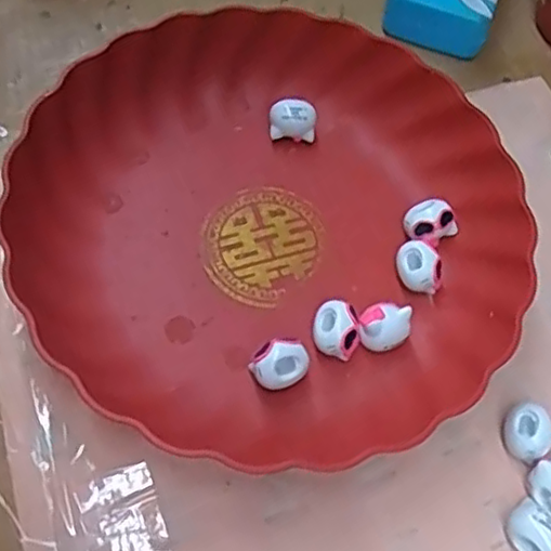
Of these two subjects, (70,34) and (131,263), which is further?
(70,34)

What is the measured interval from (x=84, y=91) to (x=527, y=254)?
23.6cm

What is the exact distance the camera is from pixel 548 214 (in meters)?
0.401

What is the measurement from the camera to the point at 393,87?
15.75 inches

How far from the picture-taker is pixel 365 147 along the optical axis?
411mm

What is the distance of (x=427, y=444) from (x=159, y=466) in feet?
0.405

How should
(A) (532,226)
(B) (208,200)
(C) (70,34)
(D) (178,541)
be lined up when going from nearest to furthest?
1. (D) (178,541)
2. (A) (532,226)
3. (B) (208,200)
4. (C) (70,34)

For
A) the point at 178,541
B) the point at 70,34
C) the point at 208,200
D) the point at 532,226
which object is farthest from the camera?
the point at 70,34

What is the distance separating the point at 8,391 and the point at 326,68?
0.244 meters

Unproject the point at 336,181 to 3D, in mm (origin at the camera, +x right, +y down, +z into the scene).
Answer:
(35, -54, 405)

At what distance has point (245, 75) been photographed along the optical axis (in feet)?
1.341

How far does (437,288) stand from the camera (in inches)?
14.54

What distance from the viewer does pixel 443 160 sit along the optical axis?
0.391 meters

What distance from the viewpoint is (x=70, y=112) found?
355 millimetres

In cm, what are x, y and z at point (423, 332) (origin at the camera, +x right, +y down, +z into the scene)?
(7.4, 2.8, 35.5)

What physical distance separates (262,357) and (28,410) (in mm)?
109

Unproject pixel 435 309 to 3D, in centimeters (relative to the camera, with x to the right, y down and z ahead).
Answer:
(8.3, 1.7, 36.7)

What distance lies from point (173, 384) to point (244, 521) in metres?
0.067

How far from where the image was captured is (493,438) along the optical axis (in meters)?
0.341

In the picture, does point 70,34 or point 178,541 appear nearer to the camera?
point 178,541

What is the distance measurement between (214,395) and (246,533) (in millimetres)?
60

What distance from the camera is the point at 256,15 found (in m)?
0.393

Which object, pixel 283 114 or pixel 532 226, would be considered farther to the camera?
pixel 283 114
